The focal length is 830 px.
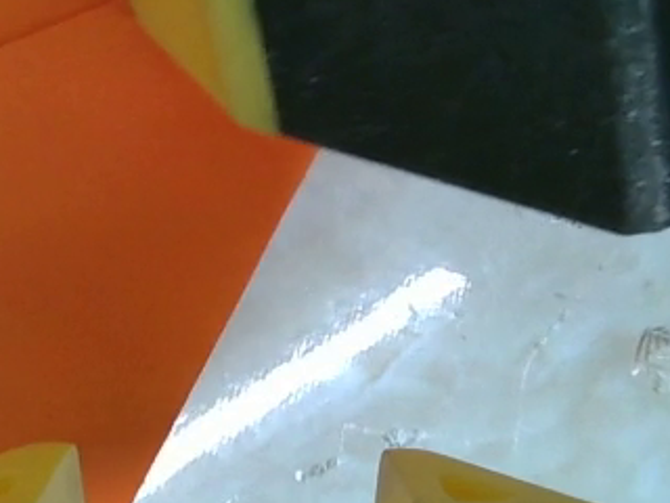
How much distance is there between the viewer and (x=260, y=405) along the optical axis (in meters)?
0.146

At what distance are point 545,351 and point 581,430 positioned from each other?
2.0cm

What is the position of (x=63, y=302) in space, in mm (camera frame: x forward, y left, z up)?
(129, 43, -8)

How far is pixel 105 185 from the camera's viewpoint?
129mm

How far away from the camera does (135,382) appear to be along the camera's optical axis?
136 millimetres

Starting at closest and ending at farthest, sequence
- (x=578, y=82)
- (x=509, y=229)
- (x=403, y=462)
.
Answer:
(x=578, y=82) < (x=403, y=462) < (x=509, y=229)

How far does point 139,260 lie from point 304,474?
0.165ft

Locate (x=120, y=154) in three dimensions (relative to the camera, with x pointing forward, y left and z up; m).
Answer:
(0.129, 0.034, 0.016)

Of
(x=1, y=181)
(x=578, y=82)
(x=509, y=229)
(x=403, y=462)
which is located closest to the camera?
(x=578, y=82)

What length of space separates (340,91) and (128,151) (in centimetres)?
7.0

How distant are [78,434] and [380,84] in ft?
0.297

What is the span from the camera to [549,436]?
6.89 inches

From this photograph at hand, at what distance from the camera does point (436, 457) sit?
91mm

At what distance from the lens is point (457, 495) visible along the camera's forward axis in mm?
82

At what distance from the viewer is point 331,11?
6.5cm

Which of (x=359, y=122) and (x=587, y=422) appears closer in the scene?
(x=359, y=122)

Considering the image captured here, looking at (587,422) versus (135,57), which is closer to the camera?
(135,57)

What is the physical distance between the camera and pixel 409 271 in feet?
0.511

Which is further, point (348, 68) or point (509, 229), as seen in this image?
point (509, 229)

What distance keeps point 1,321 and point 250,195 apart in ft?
0.149

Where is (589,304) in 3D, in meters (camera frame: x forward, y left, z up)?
(0.175, -0.050, -0.010)

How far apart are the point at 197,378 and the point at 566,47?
0.096 meters

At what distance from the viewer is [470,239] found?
0.160 m
